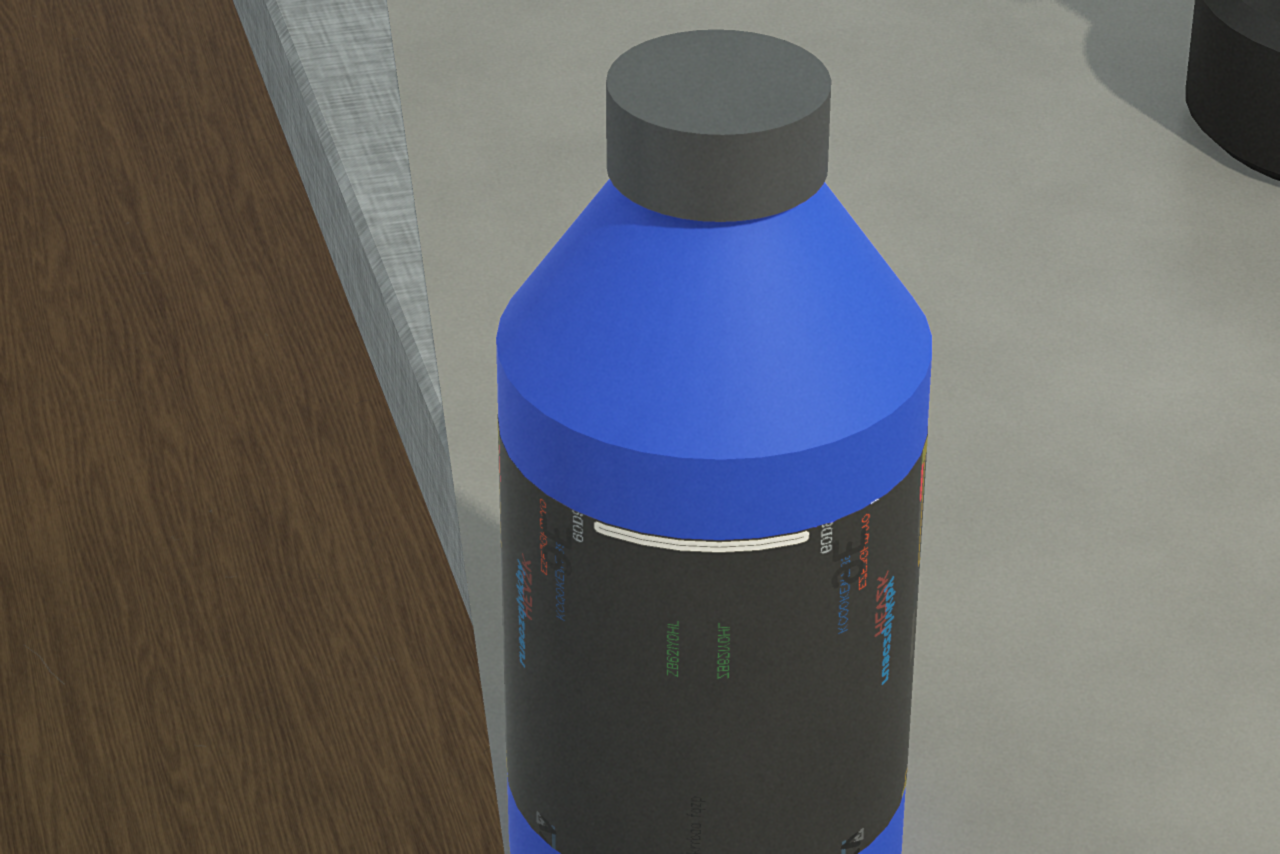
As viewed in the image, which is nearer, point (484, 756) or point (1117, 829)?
point (1117, 829)

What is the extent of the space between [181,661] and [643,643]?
64.33 inches

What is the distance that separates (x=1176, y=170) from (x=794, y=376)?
0.27 metres

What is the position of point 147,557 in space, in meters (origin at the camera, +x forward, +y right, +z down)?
(2.151, -0.321, 0.085)

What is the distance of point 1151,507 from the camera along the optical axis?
1.925 ft

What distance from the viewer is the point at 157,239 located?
2491 millimetres

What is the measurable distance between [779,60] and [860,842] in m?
0.12

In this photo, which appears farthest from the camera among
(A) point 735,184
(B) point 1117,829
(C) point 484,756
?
(C) point 484,756

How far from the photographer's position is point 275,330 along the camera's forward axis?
7.821ft

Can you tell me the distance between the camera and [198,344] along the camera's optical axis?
7.768ft

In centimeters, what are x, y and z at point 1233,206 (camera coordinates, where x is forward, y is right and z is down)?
(67.6, 12.2, -4.5)

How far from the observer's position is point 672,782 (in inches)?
18.40

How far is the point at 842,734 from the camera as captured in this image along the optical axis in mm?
470

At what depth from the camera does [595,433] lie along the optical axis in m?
0.44

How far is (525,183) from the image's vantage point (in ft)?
2.24

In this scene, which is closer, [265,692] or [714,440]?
[714,440]

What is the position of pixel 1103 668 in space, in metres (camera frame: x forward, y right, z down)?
(0.548, 0.077, 0.040)

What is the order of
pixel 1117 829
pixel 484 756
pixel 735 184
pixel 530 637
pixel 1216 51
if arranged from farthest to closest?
pixel 484 756
pixel 1216 51
pixel 1117 829
pixel 530 637
pixel 735 184

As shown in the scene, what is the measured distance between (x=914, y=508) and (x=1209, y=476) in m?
0.15

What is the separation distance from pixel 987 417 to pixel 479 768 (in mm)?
1387

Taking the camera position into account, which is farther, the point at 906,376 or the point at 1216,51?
the point at 1216,51

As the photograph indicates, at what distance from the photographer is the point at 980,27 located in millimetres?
743

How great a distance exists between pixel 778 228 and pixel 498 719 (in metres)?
0.13
